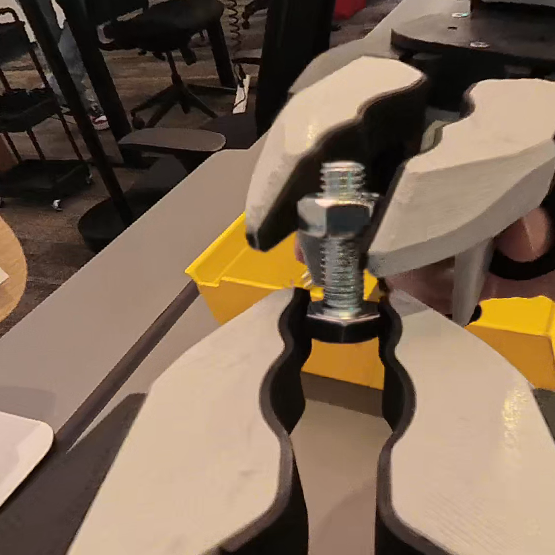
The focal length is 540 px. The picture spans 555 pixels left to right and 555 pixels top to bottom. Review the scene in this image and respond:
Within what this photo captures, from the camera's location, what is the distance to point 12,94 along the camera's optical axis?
262.0 cm

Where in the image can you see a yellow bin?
(247, 274)

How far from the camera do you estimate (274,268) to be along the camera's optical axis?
0.550m

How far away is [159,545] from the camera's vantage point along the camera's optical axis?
0.068 metres

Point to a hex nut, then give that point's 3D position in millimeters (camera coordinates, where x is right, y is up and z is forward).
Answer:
(334, 214), at (13, 11, 107)

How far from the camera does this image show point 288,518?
0.070 metres

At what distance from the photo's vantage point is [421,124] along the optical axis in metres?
0.163

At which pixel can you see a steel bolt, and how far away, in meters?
(339, 274), 0.113 meters

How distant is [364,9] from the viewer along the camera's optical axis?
15.263ft

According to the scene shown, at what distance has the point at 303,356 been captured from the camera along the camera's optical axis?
118 mm

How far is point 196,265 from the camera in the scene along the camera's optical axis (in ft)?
1.491
